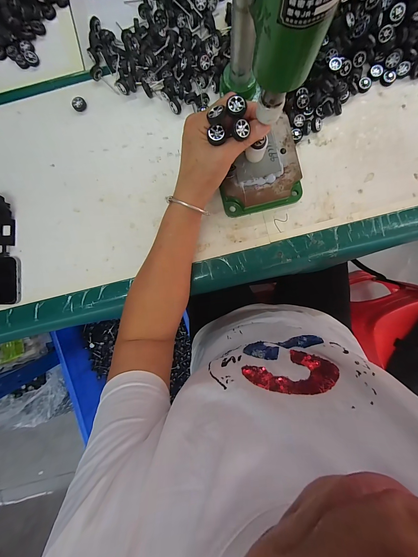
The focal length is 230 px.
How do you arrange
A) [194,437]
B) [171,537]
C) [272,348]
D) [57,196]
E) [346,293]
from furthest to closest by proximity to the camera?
[346,293] → [57,196] → [272,348] → [194,437] → [171,537]

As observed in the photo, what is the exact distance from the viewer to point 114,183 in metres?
0.364

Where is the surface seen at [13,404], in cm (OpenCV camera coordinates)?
(-77.3, 49.4, 97.2)

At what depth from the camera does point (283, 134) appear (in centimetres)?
31.4

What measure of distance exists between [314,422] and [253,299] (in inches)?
17.79

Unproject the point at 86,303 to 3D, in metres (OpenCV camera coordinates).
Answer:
(-0.194, 0.037, 0.377)

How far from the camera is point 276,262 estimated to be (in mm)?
357

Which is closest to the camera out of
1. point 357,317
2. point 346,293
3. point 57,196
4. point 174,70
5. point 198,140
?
point 198,140

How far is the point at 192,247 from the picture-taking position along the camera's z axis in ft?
1.033

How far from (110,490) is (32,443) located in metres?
1.641

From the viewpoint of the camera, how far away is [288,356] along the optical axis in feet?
0.892

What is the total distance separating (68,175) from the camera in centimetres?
36.7

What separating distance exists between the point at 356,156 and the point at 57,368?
1.129 meters

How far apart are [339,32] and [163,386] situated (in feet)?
1.712

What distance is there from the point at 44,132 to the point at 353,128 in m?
0.478

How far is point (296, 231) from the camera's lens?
13.81 inches

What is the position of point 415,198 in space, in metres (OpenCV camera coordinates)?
(0.307, -0.121, 0.336)

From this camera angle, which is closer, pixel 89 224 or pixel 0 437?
pixel 89 224

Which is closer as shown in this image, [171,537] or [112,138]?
[171,537]

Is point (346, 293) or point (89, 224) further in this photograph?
point (346, 293)

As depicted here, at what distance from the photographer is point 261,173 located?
0.312 meters

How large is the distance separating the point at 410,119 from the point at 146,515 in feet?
1.796

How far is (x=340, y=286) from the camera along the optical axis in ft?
1.918
